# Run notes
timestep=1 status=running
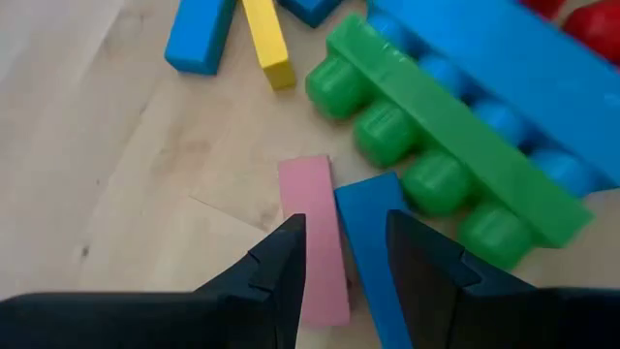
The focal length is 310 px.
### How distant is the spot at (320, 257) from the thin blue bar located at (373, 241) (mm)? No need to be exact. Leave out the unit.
24

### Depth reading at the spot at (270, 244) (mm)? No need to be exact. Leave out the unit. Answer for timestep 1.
81

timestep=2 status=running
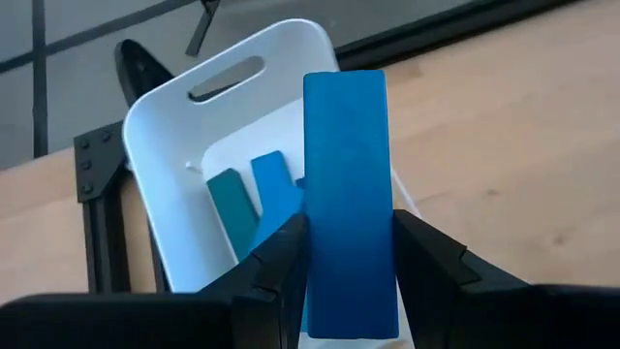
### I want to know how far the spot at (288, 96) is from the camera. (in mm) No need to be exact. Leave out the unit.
256

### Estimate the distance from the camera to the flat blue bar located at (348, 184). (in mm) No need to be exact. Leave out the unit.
102

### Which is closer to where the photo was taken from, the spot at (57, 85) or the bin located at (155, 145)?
bin located at (155, 145)

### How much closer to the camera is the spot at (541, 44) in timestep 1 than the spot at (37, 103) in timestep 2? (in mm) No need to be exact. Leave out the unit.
1309

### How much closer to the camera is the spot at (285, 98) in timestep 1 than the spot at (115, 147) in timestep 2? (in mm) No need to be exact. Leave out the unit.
92

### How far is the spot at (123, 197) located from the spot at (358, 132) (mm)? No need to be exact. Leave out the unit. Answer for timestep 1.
128

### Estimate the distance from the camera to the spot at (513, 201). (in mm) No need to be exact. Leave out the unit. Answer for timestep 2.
222

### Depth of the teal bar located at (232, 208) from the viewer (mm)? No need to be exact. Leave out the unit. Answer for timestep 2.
237

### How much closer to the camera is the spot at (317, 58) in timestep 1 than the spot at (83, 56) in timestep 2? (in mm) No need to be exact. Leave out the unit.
1288

